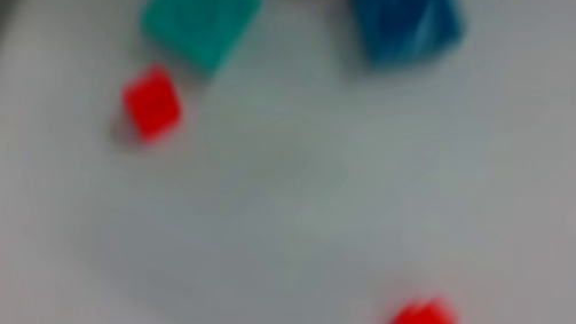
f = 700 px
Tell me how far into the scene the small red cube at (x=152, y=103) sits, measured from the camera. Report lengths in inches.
9.0 in
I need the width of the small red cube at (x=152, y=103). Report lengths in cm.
1.7 cm
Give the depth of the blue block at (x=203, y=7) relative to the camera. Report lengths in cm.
23.4 cm
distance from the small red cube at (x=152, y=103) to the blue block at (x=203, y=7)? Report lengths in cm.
3.7 cm
